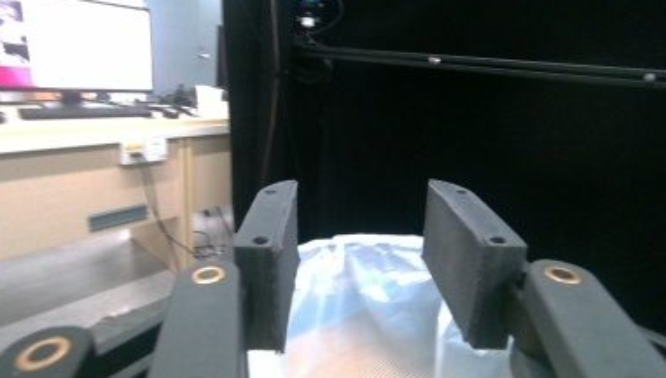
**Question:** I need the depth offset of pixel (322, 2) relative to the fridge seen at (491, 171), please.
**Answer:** The camera can't see the fridge from here.

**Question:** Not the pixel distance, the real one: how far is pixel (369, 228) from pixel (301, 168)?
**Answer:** about 0.36 metres

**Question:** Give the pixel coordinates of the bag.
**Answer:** (373, 315)

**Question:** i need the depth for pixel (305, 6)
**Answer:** about 1.35 metres

